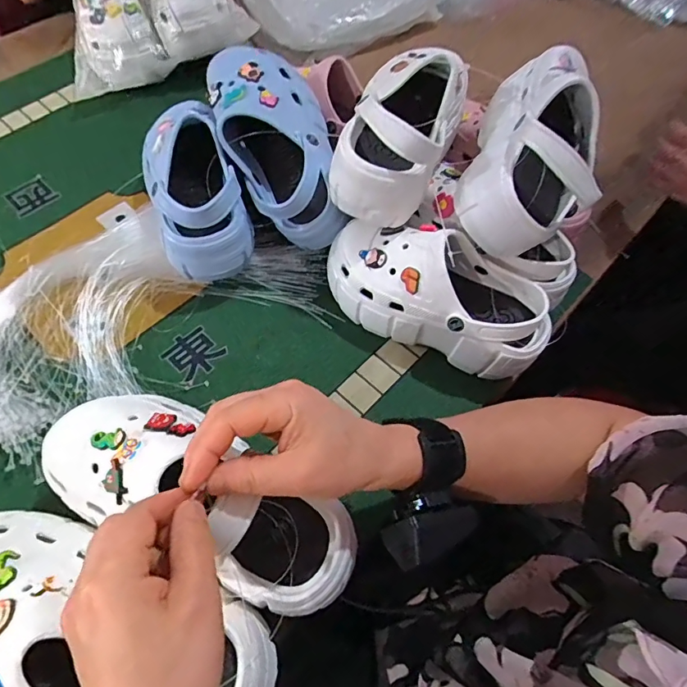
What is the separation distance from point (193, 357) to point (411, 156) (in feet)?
0.991

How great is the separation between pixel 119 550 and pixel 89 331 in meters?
0.333

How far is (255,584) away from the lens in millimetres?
329

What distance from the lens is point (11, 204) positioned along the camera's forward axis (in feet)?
1.956

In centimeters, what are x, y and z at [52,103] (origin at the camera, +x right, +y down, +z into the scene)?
(-44.2, -36.4, 69.5)

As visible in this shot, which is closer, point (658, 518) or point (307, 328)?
point (658, 518)

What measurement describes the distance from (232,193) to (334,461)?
34.1cm

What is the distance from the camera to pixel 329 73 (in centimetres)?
58.8

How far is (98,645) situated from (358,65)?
36.16 inches

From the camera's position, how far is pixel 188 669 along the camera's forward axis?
202 mm

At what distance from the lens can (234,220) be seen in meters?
0.488

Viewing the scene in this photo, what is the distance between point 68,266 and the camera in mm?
504

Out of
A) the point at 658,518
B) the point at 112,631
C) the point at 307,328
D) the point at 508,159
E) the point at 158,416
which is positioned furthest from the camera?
the point at 307,328

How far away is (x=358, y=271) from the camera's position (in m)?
0.479

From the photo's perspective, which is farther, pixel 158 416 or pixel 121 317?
pixel 121 317

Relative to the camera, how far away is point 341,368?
500mm

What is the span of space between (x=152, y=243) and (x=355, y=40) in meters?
0.512

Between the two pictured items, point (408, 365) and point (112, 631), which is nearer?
point (112, 631)

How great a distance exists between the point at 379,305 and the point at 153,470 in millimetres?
263

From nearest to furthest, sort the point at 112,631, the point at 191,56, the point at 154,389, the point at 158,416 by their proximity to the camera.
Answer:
the point at 112,631, the point at 158,416, the point at 154,389, the point at 191,56

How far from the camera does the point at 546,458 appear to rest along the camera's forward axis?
0.342m

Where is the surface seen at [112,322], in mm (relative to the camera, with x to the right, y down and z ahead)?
(-251, -23, 498)

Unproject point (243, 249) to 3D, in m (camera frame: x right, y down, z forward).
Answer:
(-0.110, -0.103, 0.502)
